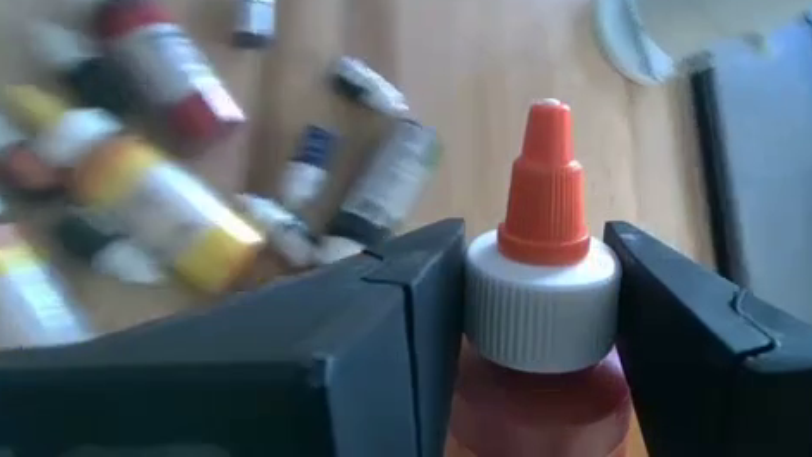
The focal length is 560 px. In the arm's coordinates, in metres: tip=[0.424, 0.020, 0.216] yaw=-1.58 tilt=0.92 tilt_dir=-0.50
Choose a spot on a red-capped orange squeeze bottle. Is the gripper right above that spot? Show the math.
Red-capped orange squeeze bottle: pixel (540, 390)
Spot straight below the gripper: (275, 336)
Error right in the image ≈ -0.008 m, ignoring height (the point only appears right of the landing spot because of the viewpoint)
Error up in the image ≈ -0.027 m
Image right, in the arm's axes = (cos(yaw), sin(yaw)) = (cos(-1.58), sin(-1.58)) = (-0.009, -1.000)
Image up, in the arm's axes = (-sin(yaw), cos(yaw)) = (1.000, -0.009)
Move = error right × image right + error up × image up = -0.008 × (-0.009, -1.000) + (-0.027) × (1.000, -0.009) = (-0.027, 0.008) m
Goal = tip + move = (0.424, 0.020) + (-0.027, 0.008) = (0.397, 0.028) m
Distance to move = √((-0.027)² + 0.008²) = 0.028 m
Lined up (within 0.02 m)? 0.028 ≥ 0.02, so no
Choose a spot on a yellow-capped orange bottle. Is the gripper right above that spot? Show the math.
Yellow-capped orange bottle: pixel (126, 181)
Spot straight below the gripper: (275, 336)
Error right in the image ≈ -0.079 m
Error up in the image ≈ 0.054 m
Image right, in the arm's axes = (cos(yaw), sin(yaw)) = (cos(-1.58), sin(-1.58)) = (-0.009, -1.000)
Image up, in the arm's axes = (-sin(yaw), cos(yaw)) = (1.000, -0.009)
Move = error right × image right + error up × image up = -0.079 × (-0.009, -1.000) + 0.054 × (1.000, -0.009) = (0.055, 0.079) m
Goal = tip + move = (0.424, 0.020) + (0.055, 0.079) = (0.479, 0.099) m
Distance to move = √(0.055² + 0.079²) = 0.096 m
Lined up (within 0.02 m)? 0.096 ≥ 0.02, so no
